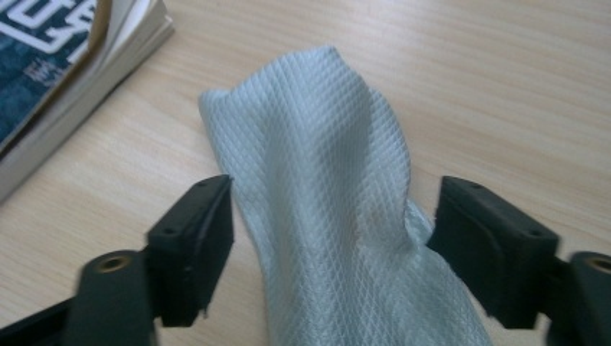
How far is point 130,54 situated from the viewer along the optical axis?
6.57 inches

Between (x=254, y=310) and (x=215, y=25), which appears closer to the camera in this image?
(x=254, y=310)

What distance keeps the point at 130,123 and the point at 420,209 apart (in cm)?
14.2

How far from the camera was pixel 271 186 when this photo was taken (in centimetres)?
12.8

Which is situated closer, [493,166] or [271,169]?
[271,169]

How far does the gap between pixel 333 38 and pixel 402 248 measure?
0.406ft

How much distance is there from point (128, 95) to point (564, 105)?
0.743 feet

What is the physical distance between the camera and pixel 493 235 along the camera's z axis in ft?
0.22

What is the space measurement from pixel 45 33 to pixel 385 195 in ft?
0.62

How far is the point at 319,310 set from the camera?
10.5 cm

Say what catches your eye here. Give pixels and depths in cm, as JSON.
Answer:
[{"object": "pale cloth", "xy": [339, 186], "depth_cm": 12.1}]

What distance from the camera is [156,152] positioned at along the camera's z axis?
0.15 meters

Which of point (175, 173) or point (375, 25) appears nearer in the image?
point (175, 173)

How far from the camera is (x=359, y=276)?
0.11 meters

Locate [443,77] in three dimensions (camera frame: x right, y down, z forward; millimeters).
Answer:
(75, -52, 170)

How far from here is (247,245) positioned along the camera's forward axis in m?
0.13

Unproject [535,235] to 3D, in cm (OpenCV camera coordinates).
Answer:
(4.6, 1.3, 6.2)

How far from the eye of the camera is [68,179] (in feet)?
0.45
